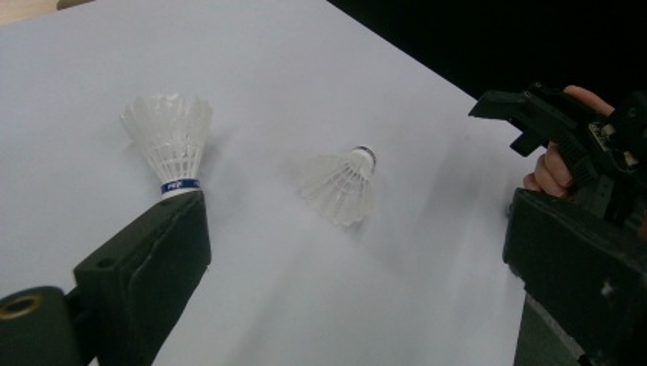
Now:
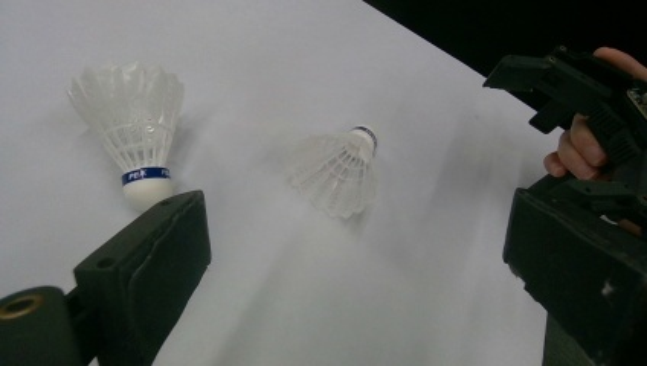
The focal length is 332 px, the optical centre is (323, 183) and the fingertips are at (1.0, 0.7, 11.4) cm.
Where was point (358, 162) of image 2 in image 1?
[359, 177]
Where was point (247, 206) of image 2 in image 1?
[263, 214]
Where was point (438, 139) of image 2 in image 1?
[432, 157]
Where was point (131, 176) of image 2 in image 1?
[170, 186]
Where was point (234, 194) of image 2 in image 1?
[251, 203]
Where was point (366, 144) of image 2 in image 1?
[366, 162]
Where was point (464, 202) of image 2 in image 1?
[453, 214]
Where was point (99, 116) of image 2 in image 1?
[146, 136]
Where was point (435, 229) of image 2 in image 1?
[426, 238]
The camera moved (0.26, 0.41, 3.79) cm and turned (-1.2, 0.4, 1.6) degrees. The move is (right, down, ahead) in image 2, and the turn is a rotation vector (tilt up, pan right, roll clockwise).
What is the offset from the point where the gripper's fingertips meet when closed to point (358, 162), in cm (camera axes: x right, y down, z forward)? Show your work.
Match in image 1: (359, 177)
Lens distortion: small
Corrected for the turn = (359, 177) rotated by (1.2, -0.4, -1.6) degrees = (356, 169)
Shift in y = 169 - 162 = 7 px, too small to triangulate
Depth: about 27.3 cm
Right of the camera = (x - centre x) * depth / focal length = (358 - 323) * 27.3 / 332 = 2.9 cm
Down from the camera = (y - centre y) * depth / focal length = (162 - 183) * 27.3 / 332 = -1.7 cm
Offset = (right, down, depth) - fingertips = (2.9, -1.7, 27.3) - (1.0, 0.7, 11.4) = (1.9, -2.4, 15.9) cm
Between the fingers? no
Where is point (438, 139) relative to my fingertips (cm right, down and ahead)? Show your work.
Match in image 1: (432, 157)
Lens distortion: small
Corrected for the turn = (432, 157) rotated by (1.2, -0.4, -1.6) degrees = (429, 147)
Shift in x = 429 - 438 = -9 px, too small to triangulate
Depth: about 32.0 cm
Right of the camera = (x - centre x) * depth / focal length = (438 - 323) * 32.0 / 332 = 11.1 cm
Down from the camera = (y - centre y) * depth / focal length = (139 - 183) * 32.0 / 332 = -4.2 cm
Offset = (right, down, depth) - fingertips = (11.1, -4.2, 32.0) - (1.0, 0.7, 11.4) = (10.1, -4.9, 20.6) cm
Between the fingers? no
